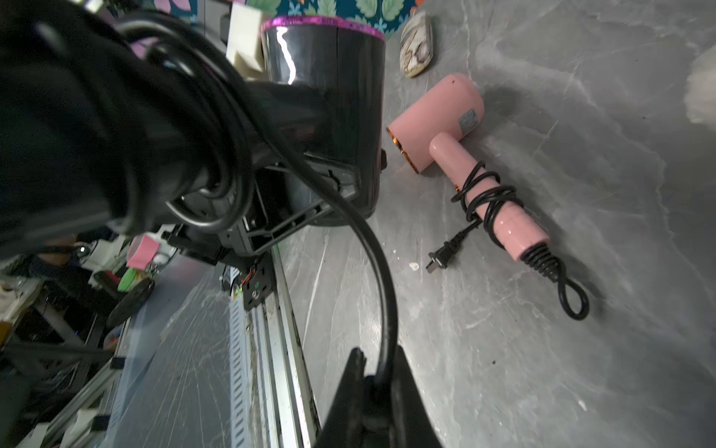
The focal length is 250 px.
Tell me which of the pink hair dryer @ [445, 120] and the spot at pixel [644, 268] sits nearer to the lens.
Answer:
Out of the pink hair dryer @ [445, 120] and the spot at pixel [644, 268], closest to the camera is the spot at pixel [644, 268].
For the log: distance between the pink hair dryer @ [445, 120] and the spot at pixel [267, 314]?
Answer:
Measured in 3D, the distance from the pink hair dryer @ [445, 120] to the spot at pixel [267, 314] is 386 millimetres.
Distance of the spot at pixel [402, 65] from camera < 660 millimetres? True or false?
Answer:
true
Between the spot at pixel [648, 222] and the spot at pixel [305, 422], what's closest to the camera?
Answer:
Looking at the spot at pixel [648, 222] and the spot at pixel [305, 422], what sits nearer the lens is the spot at pixel [648, 222].
